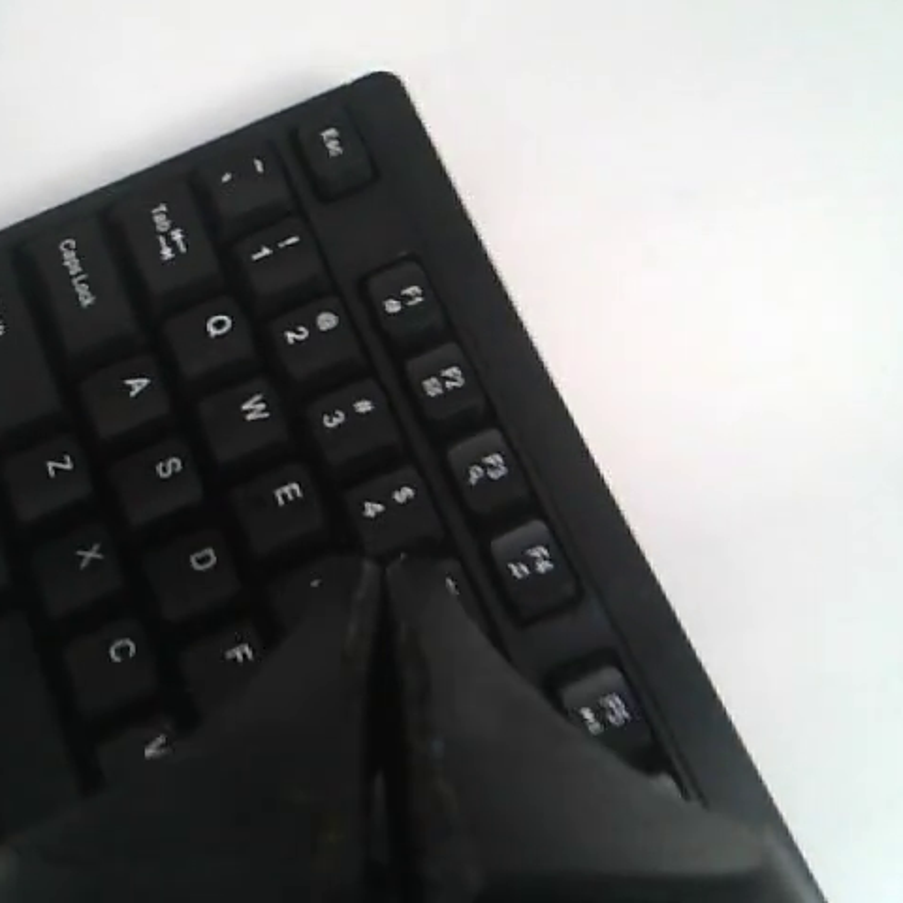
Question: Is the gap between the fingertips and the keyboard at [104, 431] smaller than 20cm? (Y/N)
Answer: Y

